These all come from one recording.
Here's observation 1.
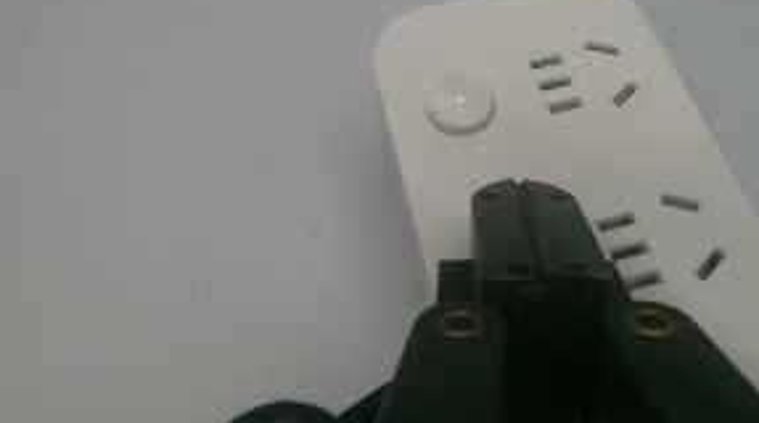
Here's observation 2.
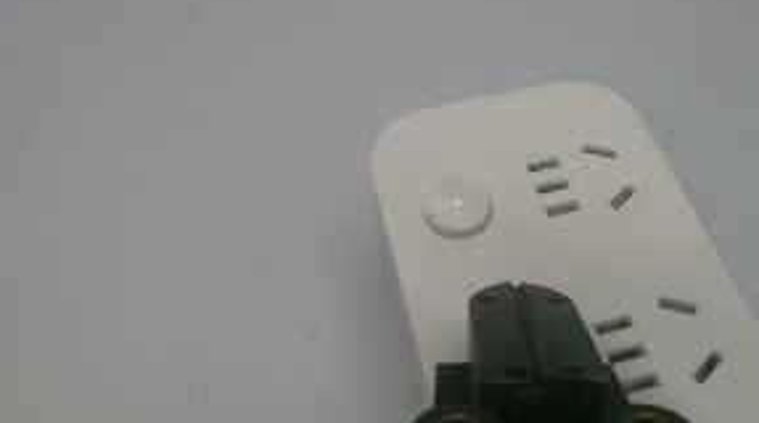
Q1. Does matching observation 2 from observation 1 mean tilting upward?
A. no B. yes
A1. B

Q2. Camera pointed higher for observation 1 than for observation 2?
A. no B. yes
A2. A

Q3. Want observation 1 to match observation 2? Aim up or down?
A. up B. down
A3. A

